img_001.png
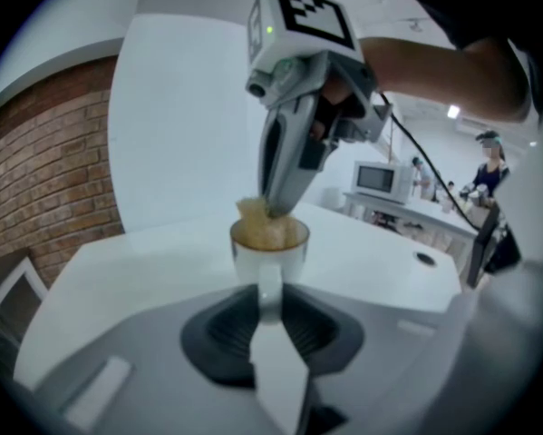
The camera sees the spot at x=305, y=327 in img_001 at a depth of 2.6 inches.
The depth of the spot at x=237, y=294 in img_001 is 3.6 inches.
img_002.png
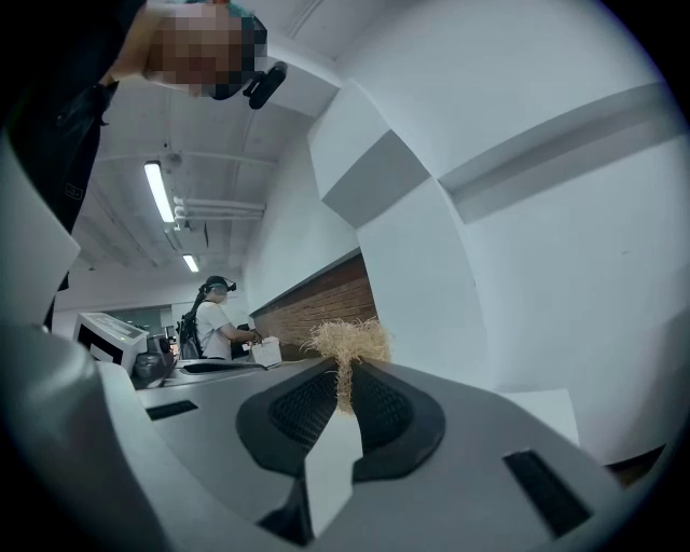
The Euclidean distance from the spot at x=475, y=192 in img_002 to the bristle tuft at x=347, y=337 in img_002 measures 27.4 inches.
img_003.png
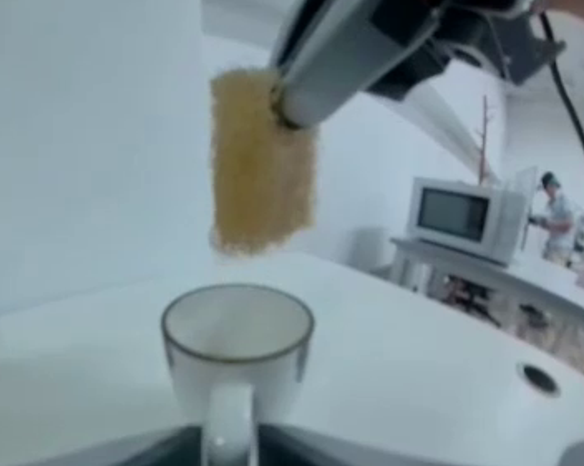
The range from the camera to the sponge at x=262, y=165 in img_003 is 4.5 inches.
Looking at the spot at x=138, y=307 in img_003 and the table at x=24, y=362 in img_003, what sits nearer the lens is the table at x=24, y=362 in img_003.
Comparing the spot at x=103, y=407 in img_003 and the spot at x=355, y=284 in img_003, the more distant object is the spot at x=355, y=284 in img_003.
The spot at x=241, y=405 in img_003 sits 3.5 inches from the camera.
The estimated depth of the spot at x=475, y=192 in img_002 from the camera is 18.6 inches.
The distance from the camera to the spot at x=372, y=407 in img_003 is 6.8 inches.
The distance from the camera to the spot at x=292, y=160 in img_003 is 4.8 inches.
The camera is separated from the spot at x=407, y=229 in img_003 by 40.3 inches.
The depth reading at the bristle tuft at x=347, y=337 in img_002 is 4.2 inches.
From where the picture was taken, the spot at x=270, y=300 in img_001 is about 3.9 inches away.
